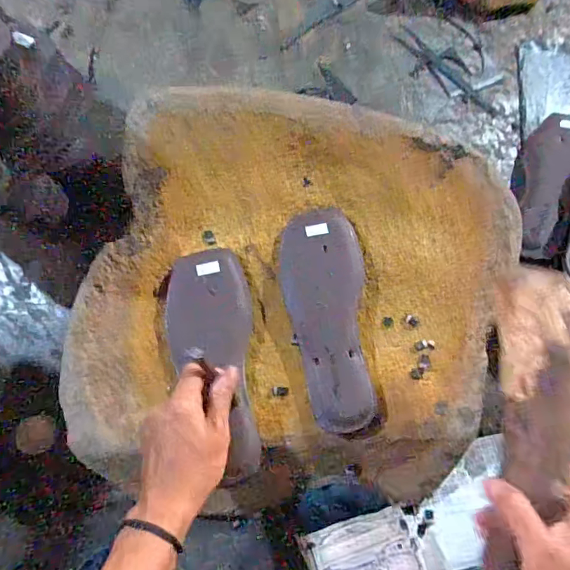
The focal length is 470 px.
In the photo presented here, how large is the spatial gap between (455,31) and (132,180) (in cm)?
56.0

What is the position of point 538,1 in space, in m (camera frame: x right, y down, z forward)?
(0.408, -0.455, 0.758)

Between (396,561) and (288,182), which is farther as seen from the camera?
(288,182)

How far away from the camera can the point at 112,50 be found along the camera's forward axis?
688 mm

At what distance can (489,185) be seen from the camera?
1.769 ft

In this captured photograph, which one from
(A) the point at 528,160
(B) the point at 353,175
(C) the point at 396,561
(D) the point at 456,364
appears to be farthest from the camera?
(A) the point at 528,160

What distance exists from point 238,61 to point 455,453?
0.594 metres

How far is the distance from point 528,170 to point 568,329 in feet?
1.146

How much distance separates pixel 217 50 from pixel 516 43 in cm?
46.2

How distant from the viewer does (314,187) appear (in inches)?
21.92

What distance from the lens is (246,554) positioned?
0.484 meters

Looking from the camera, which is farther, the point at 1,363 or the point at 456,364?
the point at 1,363

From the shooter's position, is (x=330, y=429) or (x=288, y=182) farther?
(x=288, y=182)

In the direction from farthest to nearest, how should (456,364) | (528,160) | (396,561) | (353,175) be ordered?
1. (528,160)
2. (353,175)
3. (456,364)
4. (396,561)

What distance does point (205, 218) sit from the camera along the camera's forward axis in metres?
0.544

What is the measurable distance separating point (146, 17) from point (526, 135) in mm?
591

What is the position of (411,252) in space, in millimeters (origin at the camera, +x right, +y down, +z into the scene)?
(145, -37, 541)

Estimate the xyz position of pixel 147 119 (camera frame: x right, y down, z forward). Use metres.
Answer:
(-0.155, -0.187, 0.533)

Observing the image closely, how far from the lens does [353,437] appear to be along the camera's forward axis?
478mm

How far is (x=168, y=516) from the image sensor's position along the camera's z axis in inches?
14.13

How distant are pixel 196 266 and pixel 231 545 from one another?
0.294m

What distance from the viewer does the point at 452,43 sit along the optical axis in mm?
728

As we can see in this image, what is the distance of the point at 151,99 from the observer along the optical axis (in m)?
0.539
